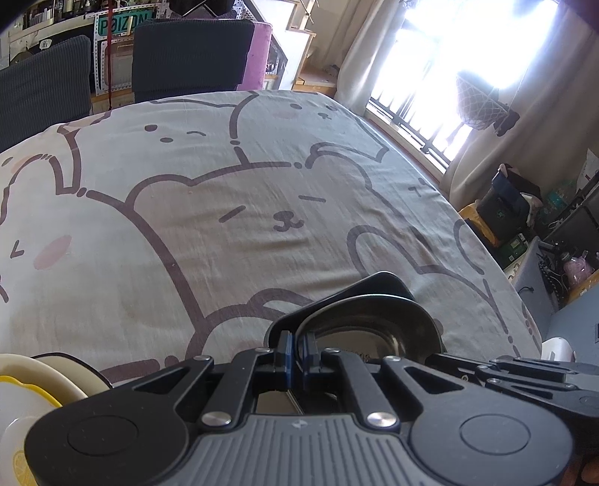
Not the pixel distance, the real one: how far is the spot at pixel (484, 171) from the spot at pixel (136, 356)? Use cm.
roughly 219.9 cm
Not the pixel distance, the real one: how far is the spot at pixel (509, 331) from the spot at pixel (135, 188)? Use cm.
roughly 53.5 cm
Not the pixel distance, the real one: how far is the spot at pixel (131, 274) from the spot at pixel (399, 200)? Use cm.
roughly 36.6 cm
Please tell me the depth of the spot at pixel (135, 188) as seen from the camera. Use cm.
roughly 27.0 cm
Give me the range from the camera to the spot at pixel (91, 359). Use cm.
roughly 17.0 cm
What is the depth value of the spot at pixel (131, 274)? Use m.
roughly 0.220 m
